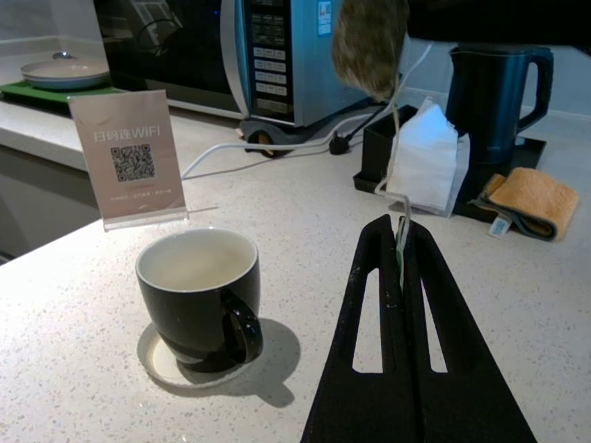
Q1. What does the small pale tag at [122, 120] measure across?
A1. It's about 9.8 centimeters across.

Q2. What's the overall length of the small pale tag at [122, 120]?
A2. Around 15.7 centimeters, longest side.

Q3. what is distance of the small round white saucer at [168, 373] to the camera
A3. It's roughly 36.9 centimeters from the lens.

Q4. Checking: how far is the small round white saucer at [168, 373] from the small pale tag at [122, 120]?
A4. 30.8 centimeters or so.

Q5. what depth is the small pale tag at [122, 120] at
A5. Roughly 50.9 centimeters from the viewpoint.

